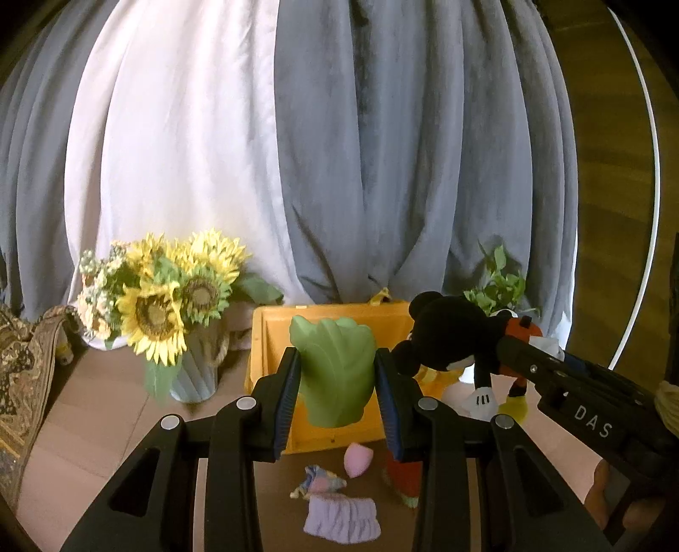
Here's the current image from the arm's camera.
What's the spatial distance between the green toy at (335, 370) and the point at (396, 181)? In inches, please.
17.1 in.

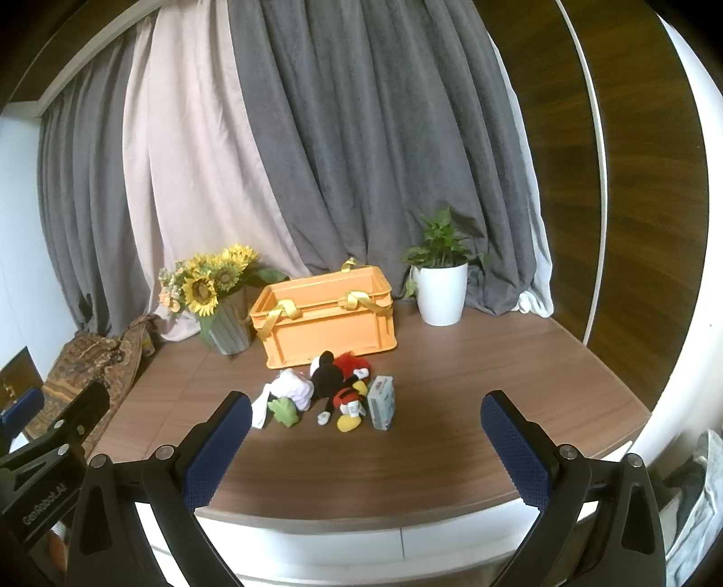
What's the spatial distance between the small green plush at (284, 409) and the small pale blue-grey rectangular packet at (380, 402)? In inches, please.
6.3 in.

